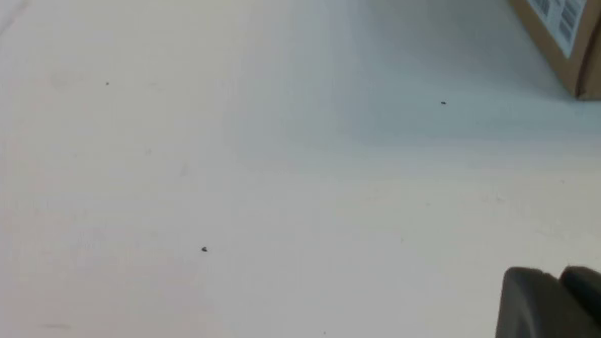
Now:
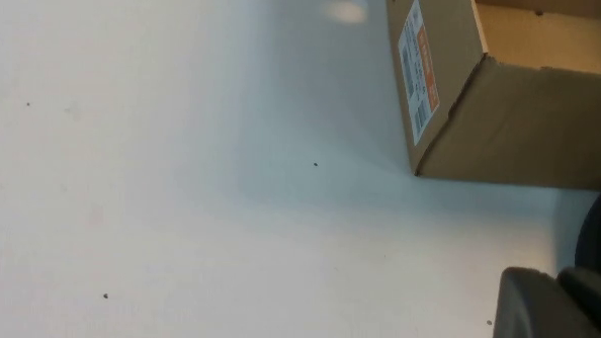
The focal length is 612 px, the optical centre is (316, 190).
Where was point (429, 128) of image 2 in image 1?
[585, 19]
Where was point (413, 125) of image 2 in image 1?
[559, 40]
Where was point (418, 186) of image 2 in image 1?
[580, 110]
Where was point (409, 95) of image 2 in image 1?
[544, 15]
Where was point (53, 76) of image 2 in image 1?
[132, 59]
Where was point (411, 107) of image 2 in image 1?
[550, 24]
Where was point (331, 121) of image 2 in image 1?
[451, 63]
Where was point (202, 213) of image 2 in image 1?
[312, 158]
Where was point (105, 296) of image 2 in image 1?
[204, 249]
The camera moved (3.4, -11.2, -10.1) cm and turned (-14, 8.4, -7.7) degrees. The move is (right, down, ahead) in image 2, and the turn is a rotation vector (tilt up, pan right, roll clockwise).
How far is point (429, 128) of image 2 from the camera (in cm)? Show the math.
Same point in image 1: (585, 19)
Lens distortion: small
Without the rotation = (585, 19) rotated by (14, -8.4, 7.7) degrees = (535, -107)
Disparity in y = -107 - 128 = -235 px
Pixels from centre = -107 - 190 = -297 px
Depth = (focal length * move down - pixels from centre * move ahead) / disparity = (612 * (-11.2) - (-297) * (-10.1)) / (-235) = (-6854.4 - 2999.7) / (-235) = -9854.1 / (-235) = 41.9 cm
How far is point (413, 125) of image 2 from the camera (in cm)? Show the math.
Same point in image 1: (559, 40)
Lens distortion: small
Without the rotation = (559, 40) rotated by (14, -8.4, 7.7) degrees = (505, -89)
Disparity in y = -89 - 125 = -214 px
Pixels from centre = -89 - 190 = -279 px
Depth = (focal length * move down - pixels from centre * move ahead) / disparity = (612 * (-11.2) - (-279) * (-10.1)) / (-214) = (-6854.4 - 2817.9) / (-214) = -9672.3 / (-214) = 45.2 cm
